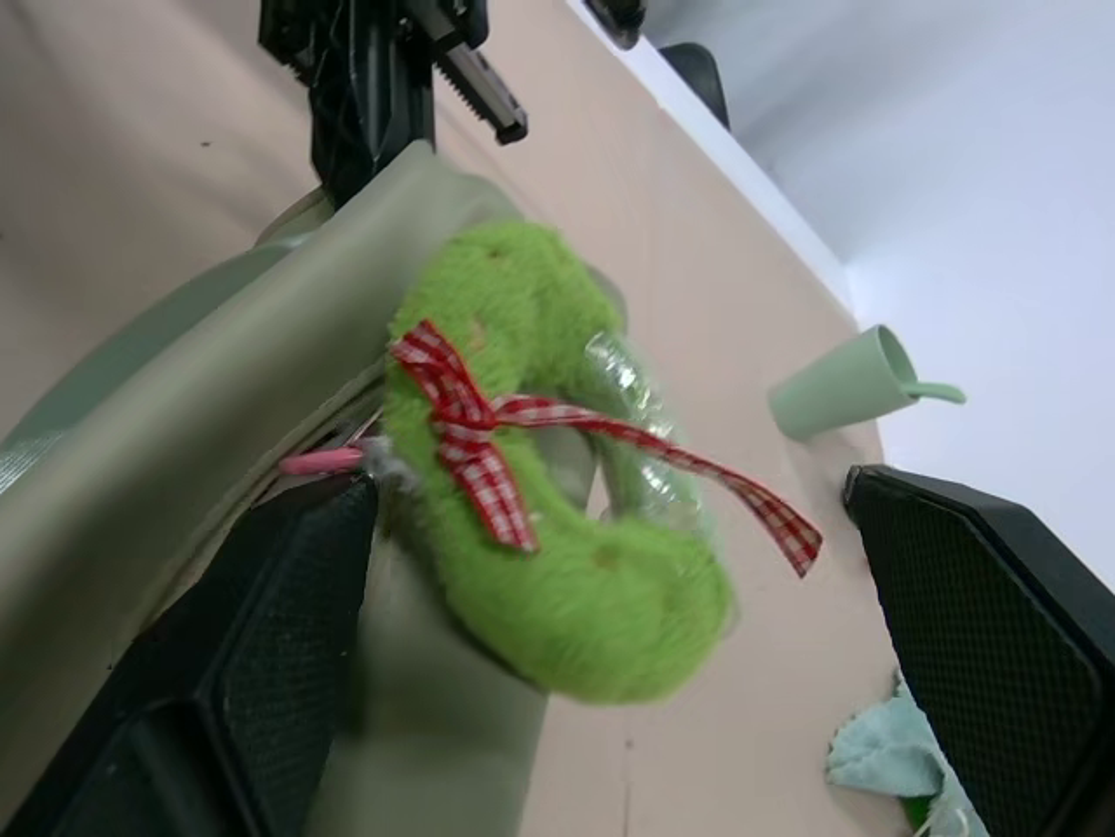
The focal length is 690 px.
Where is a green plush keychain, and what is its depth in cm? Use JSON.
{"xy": [610, 611], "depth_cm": 10.0}
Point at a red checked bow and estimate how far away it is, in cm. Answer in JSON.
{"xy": [466, 419], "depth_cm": 10.4}
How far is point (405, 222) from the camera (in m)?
0.122
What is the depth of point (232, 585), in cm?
6.6
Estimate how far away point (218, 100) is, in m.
0.307
